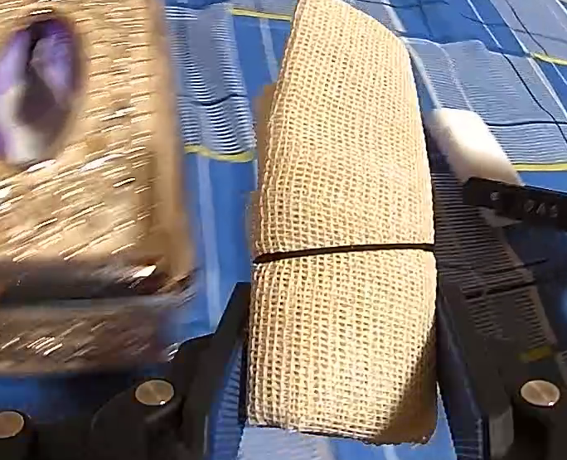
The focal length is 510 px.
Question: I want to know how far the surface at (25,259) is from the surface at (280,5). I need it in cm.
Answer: Just about 35.2 centimetres.

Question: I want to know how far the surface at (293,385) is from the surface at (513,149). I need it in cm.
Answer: Just about 37.1 centimetres.

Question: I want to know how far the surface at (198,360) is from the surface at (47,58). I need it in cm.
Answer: Just about 15.2 centimetres.

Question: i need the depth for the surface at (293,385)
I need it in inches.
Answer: The depth is 3.8 inches.

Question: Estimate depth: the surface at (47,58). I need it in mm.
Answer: Looks like 182 millimetres.

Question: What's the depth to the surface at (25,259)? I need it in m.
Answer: The surface at (25,259) sits about 0.142 metres away.

